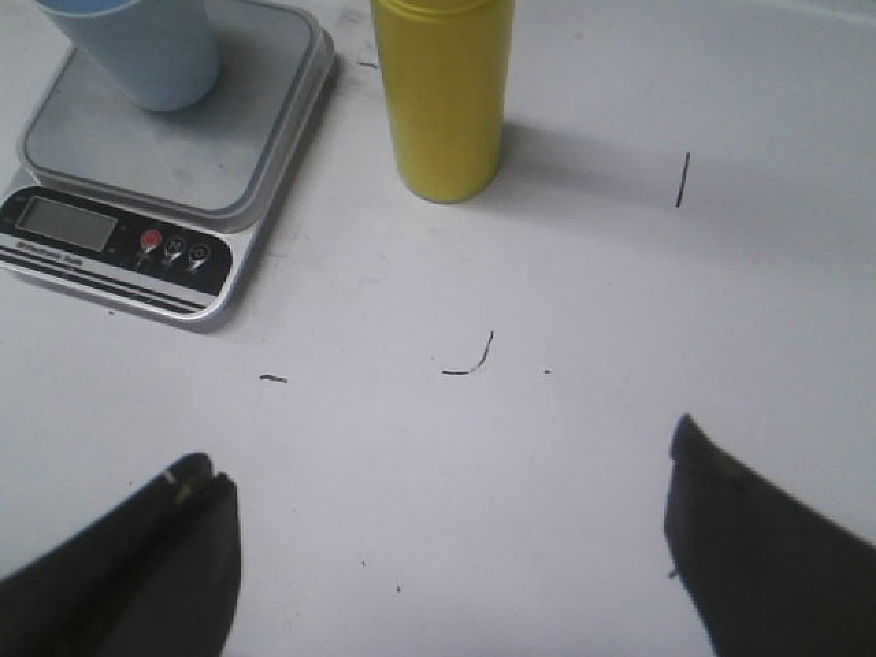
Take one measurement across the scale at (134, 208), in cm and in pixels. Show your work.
True size ≈ 14.6 cm
Opposite edges: (47, 93), (275, 193)
Apparent size = √((275 − 47)² + (193 − 93)²) = 249 px
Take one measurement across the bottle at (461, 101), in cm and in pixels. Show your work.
True size ≈ 5.8 cm
Opposite edges: (386, 101), (503, 101)
Apparent size = 503 − 386 = 117 px
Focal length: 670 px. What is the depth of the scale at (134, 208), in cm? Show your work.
Distance = focal length × true size ÷ apparent size = 670 × 14.6 ÷ 249 = 39.3 cm
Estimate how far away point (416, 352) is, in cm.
36.8
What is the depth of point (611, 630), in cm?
31.6
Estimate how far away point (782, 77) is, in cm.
42.5
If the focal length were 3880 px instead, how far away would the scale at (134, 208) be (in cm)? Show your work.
Distance = focal length × true size ÷ apparent size = 3880 × 14.6 ÷ 249 = 227.5 cm
